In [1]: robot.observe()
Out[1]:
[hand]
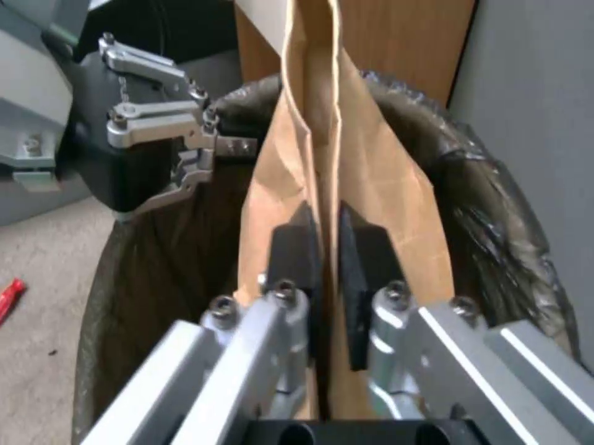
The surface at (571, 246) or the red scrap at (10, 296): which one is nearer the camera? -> The surface at (571, 246).
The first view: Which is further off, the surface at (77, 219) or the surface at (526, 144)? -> The surface at (77, 219).
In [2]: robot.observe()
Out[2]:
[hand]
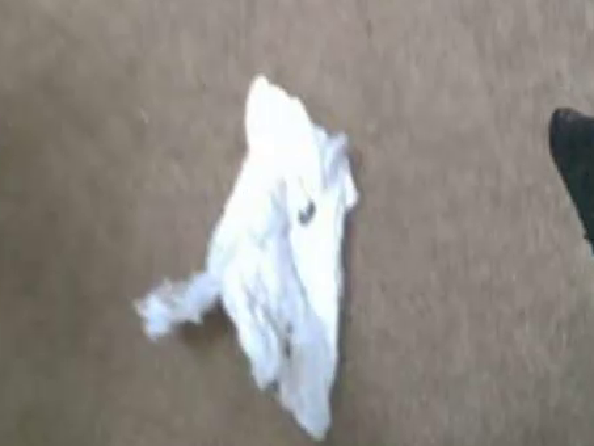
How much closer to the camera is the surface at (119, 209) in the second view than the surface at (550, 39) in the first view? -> 5 inches.
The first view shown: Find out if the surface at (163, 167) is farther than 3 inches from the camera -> Yep.
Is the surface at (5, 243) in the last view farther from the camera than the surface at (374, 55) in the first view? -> Nope.
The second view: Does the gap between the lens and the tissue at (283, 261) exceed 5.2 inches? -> Yep.
